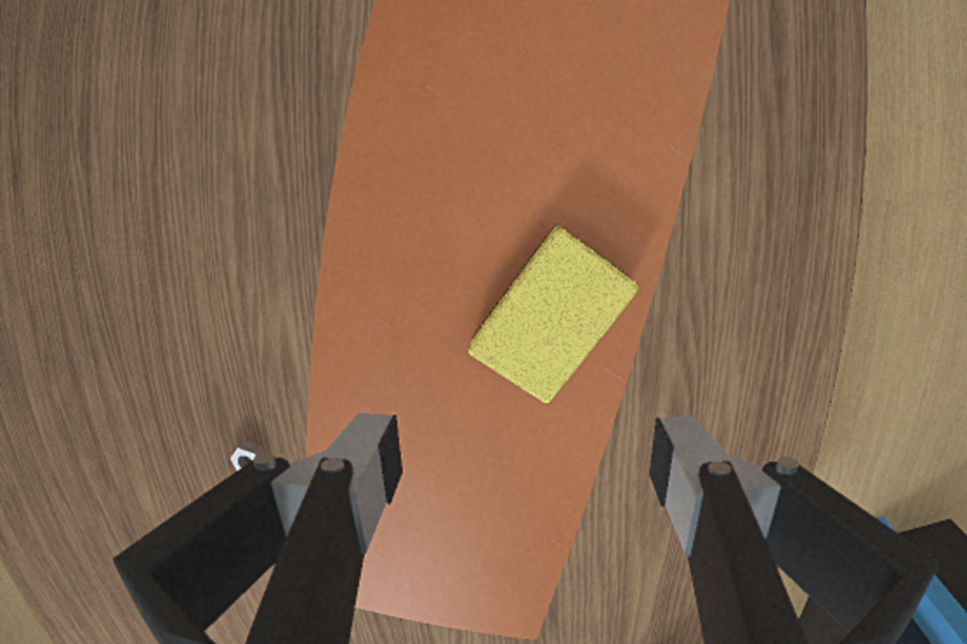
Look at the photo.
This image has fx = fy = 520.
the nut at (243,452) above/below tool axis (wrist cam): 13.3 cm down
gripper centering move for the point at (322,262): 13.8 cm to the left, 0.9 cm up
the nut at (243,452) ahead of fingertips along the tool axis: 20.7 cm
hand-cam up/down offset from the tool axis to the point at (84,228): 5.0 cm up
axial distance tip to the sponge at (552,315): 19.5 cm
